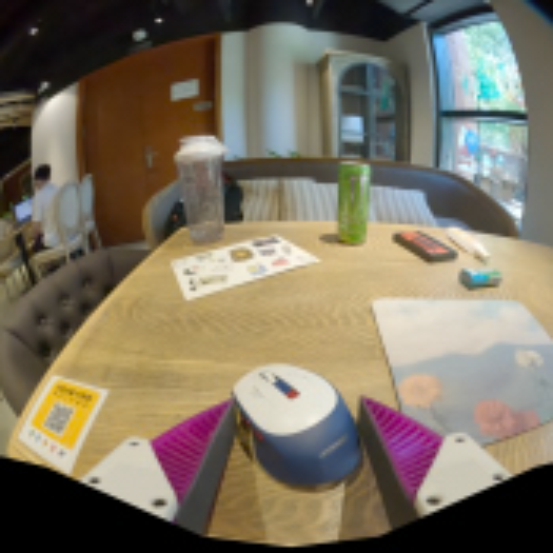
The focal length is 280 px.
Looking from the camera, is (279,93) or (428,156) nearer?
(428,156)

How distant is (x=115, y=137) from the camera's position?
256.9 centimetres

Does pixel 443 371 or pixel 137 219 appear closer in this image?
pixel 443 371

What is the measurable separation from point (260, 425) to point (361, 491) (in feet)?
0.29

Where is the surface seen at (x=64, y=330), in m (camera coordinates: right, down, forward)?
(-0.570, 0.129, 0.561)

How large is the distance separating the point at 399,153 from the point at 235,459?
309.0 centimetres

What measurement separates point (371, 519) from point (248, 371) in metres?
0.17

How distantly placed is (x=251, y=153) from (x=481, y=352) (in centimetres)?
291.0

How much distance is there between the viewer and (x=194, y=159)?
45.7 centimetres

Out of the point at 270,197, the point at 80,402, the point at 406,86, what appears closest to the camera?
the point at 80,402

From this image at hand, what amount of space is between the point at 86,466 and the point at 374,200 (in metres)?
1.44

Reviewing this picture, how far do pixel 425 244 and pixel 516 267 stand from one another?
0.767 feet

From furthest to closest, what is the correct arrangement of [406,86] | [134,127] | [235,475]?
1. [134,127]
2. [406,86]
3. [235,475]

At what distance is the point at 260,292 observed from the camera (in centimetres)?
36.3

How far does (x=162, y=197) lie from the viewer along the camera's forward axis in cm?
128.3

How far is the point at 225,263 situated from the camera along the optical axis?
451 mm

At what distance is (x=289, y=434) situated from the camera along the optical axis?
4.69 inches

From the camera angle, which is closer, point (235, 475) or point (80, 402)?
point (235, 475)

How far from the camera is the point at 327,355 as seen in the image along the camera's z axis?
25.1 cm

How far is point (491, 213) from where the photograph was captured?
1.10 meters

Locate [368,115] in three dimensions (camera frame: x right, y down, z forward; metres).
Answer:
(0.864, -1.599, 2.263)

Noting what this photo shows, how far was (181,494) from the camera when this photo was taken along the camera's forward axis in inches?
2.48

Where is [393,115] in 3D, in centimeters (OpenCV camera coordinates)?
(121.4, -176.2, 239.8)
